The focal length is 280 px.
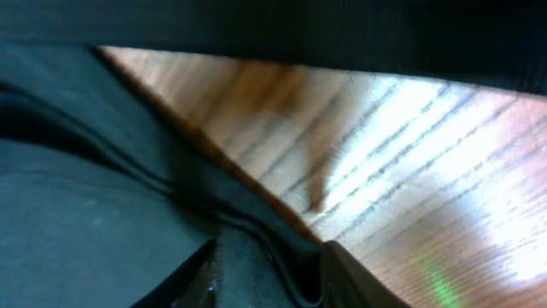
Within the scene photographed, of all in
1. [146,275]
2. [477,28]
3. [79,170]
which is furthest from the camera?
[146,275]

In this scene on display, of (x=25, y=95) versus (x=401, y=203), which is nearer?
(x=25, y=95)

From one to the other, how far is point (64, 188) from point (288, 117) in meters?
0.079

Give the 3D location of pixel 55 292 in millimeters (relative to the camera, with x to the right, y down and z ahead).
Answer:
(-98, 63, 125)

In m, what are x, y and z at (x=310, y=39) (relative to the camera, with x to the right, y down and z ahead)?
(0.010, -0.028, 0.070)

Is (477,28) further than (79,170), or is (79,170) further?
(79,170)

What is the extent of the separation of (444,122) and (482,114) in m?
0.011

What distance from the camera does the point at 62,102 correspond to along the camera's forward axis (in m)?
0.079

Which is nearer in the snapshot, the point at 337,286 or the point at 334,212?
the point at 337,286

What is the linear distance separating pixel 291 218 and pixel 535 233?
96mm

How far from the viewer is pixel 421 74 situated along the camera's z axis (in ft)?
0.242

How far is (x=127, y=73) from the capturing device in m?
0.079

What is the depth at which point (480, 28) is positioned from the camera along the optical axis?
0.066 meters

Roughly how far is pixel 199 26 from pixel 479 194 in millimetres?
107

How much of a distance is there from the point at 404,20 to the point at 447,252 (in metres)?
0.098

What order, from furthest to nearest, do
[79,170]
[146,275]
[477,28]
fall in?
[146,275]
[79,170]
[477,28]

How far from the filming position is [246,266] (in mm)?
116

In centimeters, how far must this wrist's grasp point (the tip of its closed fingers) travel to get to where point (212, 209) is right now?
2.6

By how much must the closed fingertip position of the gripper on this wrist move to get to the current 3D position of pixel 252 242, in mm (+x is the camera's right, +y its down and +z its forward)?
(-7, 0, 14)

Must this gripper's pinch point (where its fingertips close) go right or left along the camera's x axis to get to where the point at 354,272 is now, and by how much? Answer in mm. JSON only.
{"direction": "right", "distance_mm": 21}

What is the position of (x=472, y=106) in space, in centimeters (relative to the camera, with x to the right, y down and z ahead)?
(5.9, -1.4, 8.0)

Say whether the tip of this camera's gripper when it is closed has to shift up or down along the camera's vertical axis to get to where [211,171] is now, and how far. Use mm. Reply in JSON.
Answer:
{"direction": "up", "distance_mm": 29}

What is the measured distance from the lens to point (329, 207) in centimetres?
10.3

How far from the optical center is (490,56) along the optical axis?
0.229 feet

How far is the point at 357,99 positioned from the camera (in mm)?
81

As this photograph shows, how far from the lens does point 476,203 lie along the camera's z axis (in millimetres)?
100
